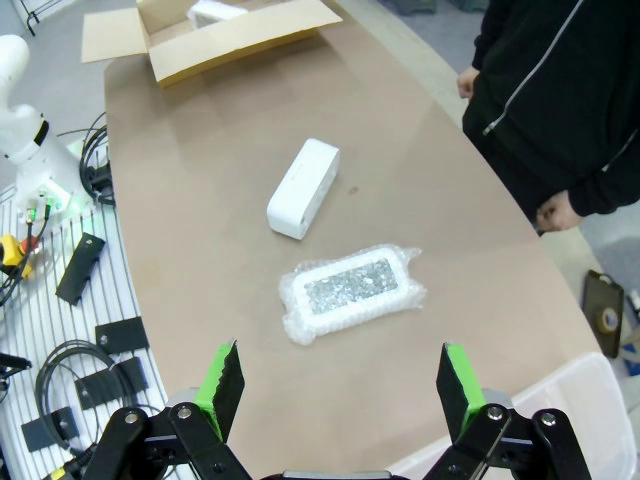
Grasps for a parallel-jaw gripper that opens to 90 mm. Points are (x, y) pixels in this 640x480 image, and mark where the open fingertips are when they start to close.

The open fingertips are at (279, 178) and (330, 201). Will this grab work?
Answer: Yes

